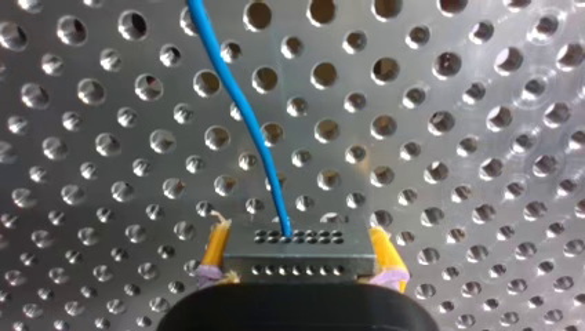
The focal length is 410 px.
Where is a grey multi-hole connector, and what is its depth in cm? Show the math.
Location: (326, 255)
Edge pixels: (225, 253), (373, 253)
Apparent size = 373 − 225 = 148 px
Real size ≈ 3.9 cm
Depth = focal length × real size / apparent size = 410 × 3.9 / 148 = 10.8 cm
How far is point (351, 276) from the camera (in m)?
0.11
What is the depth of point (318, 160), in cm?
15.5
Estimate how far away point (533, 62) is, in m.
0.14
